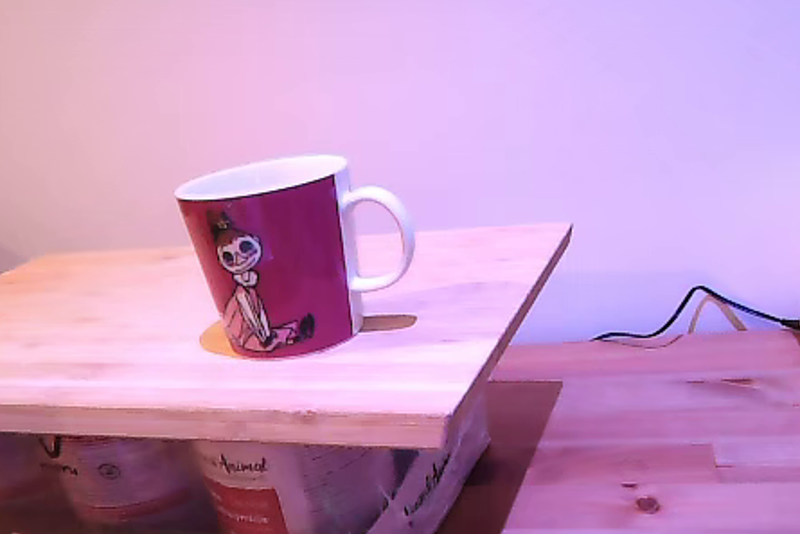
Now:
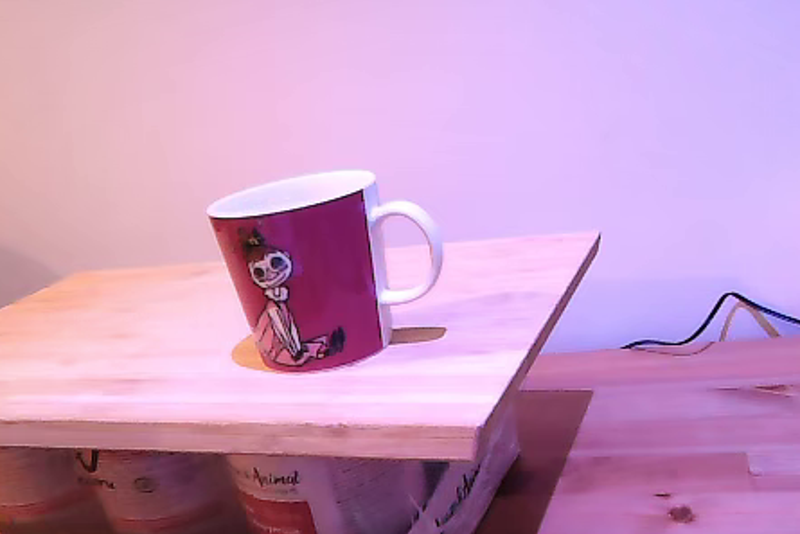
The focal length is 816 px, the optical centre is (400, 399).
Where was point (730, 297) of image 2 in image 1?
[699, 291]
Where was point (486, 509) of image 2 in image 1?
[455, 499]
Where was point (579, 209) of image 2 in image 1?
[552, 200]
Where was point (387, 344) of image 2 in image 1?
[357, 331]
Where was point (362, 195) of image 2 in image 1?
[333, 179]
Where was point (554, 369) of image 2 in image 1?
[524, 359]
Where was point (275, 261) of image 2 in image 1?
[245, 245]
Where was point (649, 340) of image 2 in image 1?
[619, 333]
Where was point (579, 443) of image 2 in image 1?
[549, 433]
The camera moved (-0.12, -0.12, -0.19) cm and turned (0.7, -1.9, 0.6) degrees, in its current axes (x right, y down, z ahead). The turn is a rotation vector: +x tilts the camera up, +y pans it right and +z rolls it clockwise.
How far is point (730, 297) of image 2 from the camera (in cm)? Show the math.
Same point in image 1: (699, 291)
Lens distortion: small
Corrected for the turn = (699, 291) rotated by (-0.7, 1.9, -0.6) degrees = (728, 297)
Disparity in x = 728 − 730 = -2 px, too small to triangulate
Depth by eye ≈ 67.1 cm
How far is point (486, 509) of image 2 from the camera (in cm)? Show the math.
Same point in image 1: (455, 499)
Lens distortion: small
Corrected for the turn = (455, 499) rotated by (-0.7, 1.9, -0.6) degrees = (483, 509)
Disparity in x = 483 − 486 = -3 px, too small to triangulate
Depth by eye ≈ 52.0 cm
